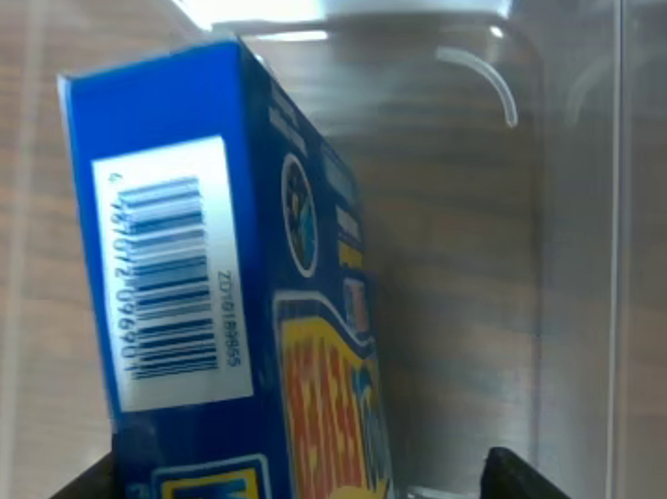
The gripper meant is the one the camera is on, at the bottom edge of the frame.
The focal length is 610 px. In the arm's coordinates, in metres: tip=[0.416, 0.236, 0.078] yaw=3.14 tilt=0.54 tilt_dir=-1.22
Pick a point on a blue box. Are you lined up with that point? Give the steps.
Blue box: at (220, 218)
Where the gripper would land: (311, 496)
Gap right in the image ~ -0.006 m
Gap up in the image ~ 0.039 m
Image right, in the arm's axes = (cos(yaw), sin(yaw)) = (cos(3.14), sin(3.14)) = (-1.000, 0.002)
Image up, in the arm's axes = (-sin(yaw), cos(yaw)) = (-0.002, -1.000)
Move = gap right * image right + gap up * image up = -0.006 * (-1.000, 0.002) + 0.039 * (-0.002, -1.000) = (0.006, -0.039) m
Goal = tip + move = (0.416, 0.236) + (0.006, -0.039) = (0.422, 0.197) m
Distance to move = sqrt(0.006**2 + (-0.039)**2) = 0.039 m
Lined up (within 0.02 m)? 0.039 >= 0.02, so no
